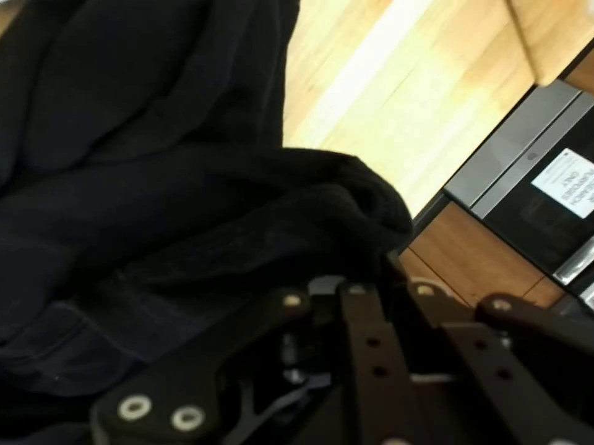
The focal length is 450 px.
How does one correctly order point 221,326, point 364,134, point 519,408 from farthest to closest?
1. point 364,134
2. point 221,326
3. point 519,408

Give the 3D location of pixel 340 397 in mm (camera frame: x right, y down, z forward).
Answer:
(8, 34, 88)

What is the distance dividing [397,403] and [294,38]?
210 mm

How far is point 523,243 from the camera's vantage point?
6.592 ft

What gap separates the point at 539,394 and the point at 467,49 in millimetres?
297

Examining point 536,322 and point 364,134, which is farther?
point 364,134

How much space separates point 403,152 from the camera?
351mm

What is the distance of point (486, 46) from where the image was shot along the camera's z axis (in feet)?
1.096

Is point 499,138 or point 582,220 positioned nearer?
point 582,220

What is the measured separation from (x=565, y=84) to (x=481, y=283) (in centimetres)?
99.3

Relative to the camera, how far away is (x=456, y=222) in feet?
7.517

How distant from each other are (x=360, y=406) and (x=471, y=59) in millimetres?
320

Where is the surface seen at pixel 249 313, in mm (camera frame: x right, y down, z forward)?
(-12, 23, 112)

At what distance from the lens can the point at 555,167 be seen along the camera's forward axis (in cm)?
201.6

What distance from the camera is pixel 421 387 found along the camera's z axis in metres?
0.092

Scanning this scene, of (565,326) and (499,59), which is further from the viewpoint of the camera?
(499,59)

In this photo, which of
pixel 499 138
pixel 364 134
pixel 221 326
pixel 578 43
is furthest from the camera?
pixel 499 138

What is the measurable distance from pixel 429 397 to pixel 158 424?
5.2 centimetres

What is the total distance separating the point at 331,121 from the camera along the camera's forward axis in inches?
11.38

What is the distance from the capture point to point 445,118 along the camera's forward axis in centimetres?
35.6

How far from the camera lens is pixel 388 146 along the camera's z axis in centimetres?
33.6

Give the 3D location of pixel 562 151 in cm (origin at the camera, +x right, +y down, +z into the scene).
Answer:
(116.3, -31.5, 202.2)

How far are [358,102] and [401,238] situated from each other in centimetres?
16.1
